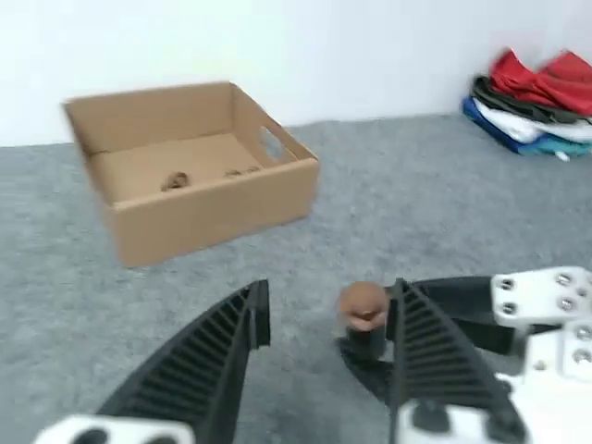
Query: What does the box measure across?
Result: 0.201 m
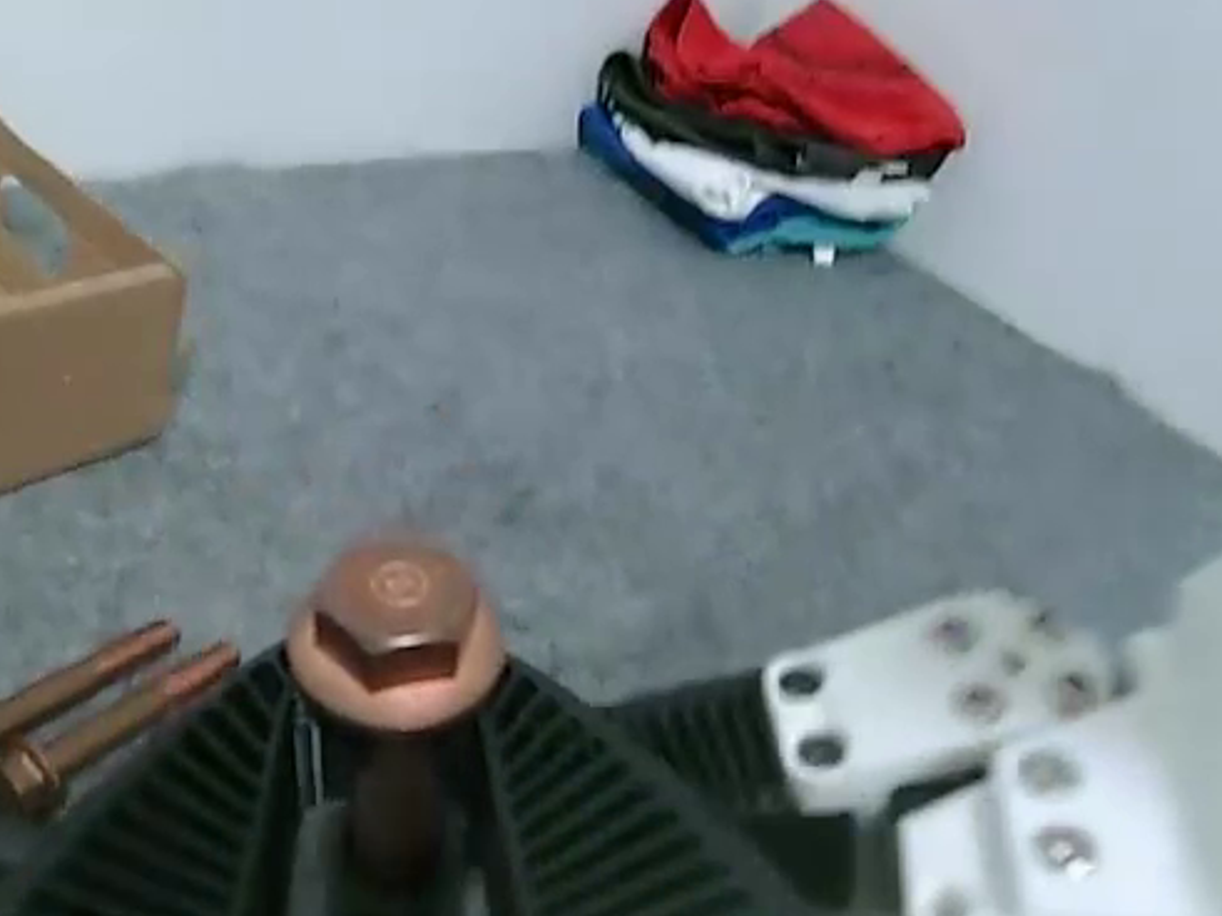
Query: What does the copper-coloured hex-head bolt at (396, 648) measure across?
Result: 0.020 m
